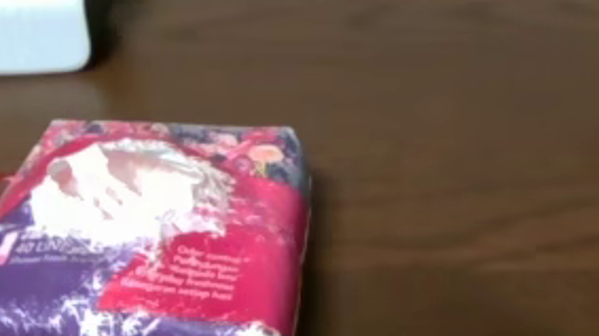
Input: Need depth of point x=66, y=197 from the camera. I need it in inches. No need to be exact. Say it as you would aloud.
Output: Eleven inches.
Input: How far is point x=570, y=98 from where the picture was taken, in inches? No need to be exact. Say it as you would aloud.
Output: Seventeen inches.
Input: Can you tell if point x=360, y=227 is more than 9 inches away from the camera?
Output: Yes.
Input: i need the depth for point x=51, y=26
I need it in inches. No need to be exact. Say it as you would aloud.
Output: Eighteen inches.
